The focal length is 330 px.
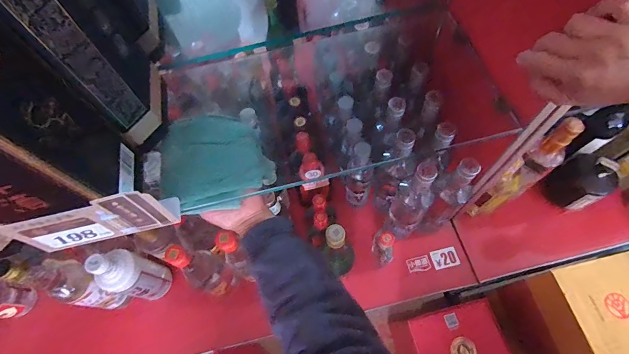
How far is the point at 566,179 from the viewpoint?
72.6 cm

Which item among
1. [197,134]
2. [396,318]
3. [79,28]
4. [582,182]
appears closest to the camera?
[79,28]

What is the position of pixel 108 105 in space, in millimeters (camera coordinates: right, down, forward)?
(-228, -79, 366)

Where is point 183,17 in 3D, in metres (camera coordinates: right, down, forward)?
(-0.292, -0.354, 0.738)

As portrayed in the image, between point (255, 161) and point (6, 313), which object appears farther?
point (6, 313)

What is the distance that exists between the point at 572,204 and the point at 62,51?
3.047ft

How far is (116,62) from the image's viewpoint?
0.364 m

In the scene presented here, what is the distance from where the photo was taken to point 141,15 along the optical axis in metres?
0.477

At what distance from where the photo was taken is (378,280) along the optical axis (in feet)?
2.373

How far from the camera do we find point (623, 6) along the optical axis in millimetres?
276

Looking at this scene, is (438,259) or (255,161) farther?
(438,259)

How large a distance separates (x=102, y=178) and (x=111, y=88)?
9.9 cm

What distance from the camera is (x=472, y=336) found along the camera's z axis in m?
0.576

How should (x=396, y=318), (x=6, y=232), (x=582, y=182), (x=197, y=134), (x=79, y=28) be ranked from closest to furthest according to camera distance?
(x=79, y=28) → (x=6, y=232) → (x=197, y=134) → (x=582, y=182) → (x=396, y=318)

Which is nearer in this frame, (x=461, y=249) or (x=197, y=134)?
(x=197, y=134)

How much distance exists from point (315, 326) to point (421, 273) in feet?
1.515

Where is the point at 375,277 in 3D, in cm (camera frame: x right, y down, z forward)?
(13.4, 22.0, 72.4)

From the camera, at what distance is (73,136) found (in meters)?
0.309

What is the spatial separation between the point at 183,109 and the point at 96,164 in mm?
426

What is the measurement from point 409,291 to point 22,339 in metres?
0.947

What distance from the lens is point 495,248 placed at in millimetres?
768

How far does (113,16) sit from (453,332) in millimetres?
695

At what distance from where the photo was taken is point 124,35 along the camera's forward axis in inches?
15.72
